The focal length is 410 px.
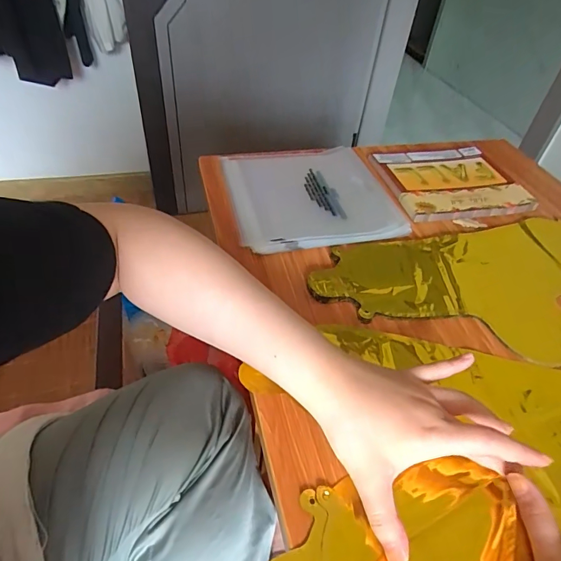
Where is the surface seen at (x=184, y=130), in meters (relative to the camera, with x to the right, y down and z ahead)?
(-0.388, -0.608, 1.651)

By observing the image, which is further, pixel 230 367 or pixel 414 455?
pixel 230 367

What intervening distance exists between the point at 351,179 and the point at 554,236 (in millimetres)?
276

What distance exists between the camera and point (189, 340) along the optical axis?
61.6 centimetres

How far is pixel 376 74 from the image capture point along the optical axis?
157.0 cm

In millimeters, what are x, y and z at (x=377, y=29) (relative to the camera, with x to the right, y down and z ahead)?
(337, -875, 1416)

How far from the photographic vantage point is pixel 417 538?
0.281 meters

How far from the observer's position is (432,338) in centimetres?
41.0

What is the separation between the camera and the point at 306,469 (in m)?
0.308

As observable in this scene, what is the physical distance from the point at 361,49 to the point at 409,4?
0.655ft

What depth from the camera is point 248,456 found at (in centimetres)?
50.1

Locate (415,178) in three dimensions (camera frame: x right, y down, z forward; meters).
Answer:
(0.197, -0.149, 0.592)

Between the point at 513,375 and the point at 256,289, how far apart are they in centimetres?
25.5

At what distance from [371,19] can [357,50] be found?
12.0cm

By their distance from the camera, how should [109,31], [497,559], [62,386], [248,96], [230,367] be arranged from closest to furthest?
[497,559], [230,367], [62,386], [109,31], [248,96]

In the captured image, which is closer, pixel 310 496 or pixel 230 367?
pixel 310 496

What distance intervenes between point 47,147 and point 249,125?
80.2 cm

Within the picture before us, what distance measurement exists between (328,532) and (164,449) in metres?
0.241

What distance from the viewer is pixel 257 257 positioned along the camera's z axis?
0.469 meters

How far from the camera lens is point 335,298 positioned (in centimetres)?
42.7

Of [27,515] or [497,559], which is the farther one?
[27,515]

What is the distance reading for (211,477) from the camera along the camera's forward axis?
1.482 ft

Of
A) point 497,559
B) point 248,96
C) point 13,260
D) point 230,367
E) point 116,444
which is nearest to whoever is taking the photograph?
point 497,559
